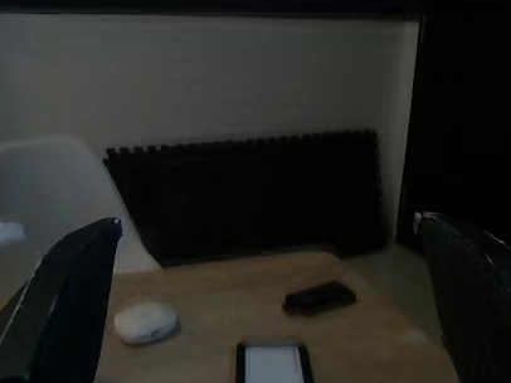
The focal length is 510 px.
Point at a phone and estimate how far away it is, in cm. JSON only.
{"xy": [273, 371], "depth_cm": 55.4}
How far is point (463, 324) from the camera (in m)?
0.088
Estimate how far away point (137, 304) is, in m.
0.692
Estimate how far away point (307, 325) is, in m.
0.654
